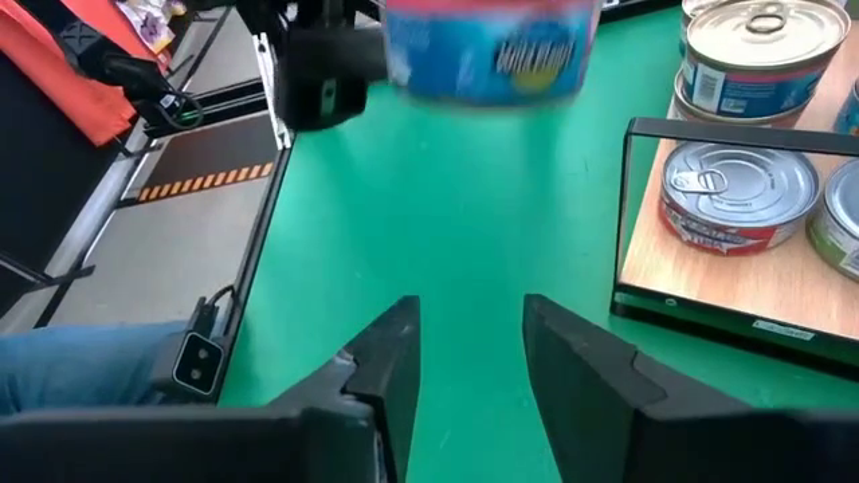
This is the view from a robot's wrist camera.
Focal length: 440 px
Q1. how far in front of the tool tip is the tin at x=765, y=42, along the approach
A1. The tin at x=765, y=42: 20.9 centimetres.

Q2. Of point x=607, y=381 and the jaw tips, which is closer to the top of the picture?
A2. The jaw tips are nearer the top of the picture than point x=607, y=381.

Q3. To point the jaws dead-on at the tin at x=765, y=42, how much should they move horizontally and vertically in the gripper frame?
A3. Move 20.4 centimetres right and 7.8 centimetres up.

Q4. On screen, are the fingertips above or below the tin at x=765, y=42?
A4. The fingertips appear below the tin at x=765, y=42 in the shot.

